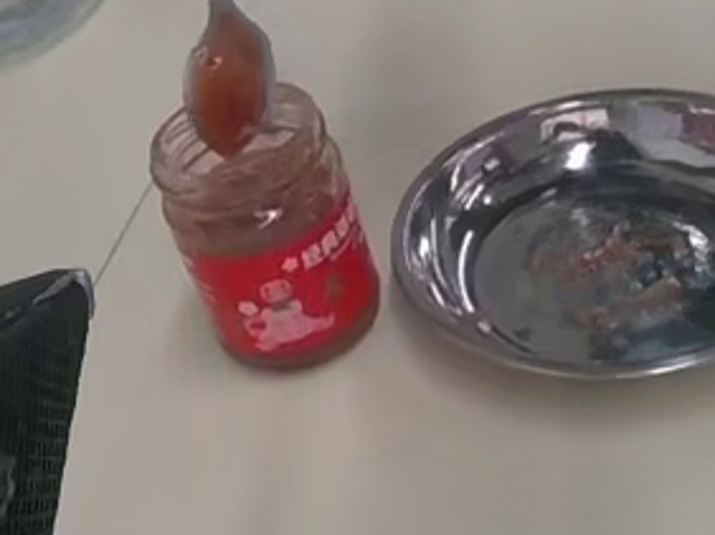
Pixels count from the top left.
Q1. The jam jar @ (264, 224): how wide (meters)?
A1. Approx. 0.05 meters

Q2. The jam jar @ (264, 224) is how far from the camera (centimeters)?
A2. Approx. 29 centimeters

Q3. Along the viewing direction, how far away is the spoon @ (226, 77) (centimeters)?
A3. Approx. 28 centimeters

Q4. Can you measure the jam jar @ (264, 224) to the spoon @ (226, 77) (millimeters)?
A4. Approx. 43 millimeters

